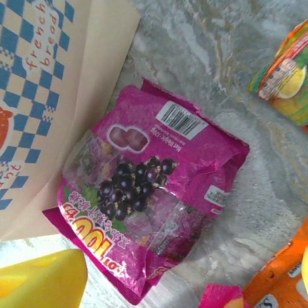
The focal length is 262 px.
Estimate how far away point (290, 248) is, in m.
0.221
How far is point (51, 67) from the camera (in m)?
0.185
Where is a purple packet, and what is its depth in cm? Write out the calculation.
Pixel: (151, 201)
Edges: (81, 139), (200, 232)
Size in pixels = √((200 − 81)² + (232 − 139)²) = 151 px
Actual size ≈ 13.5 cm
Depth = focal length × actual size / size in pixels = 262 × 13.5 / 151 = 23.4 cm
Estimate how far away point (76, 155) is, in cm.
23.6
